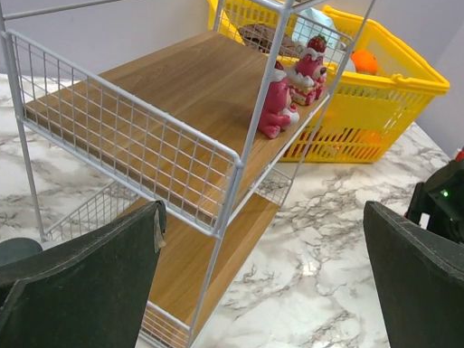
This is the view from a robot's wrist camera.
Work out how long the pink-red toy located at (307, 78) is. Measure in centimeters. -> Somewhere around 6.6 cm.
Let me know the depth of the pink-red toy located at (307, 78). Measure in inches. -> Somewhere near 15.8 in.
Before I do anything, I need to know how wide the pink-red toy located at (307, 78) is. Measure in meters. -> 0.043 m wide.
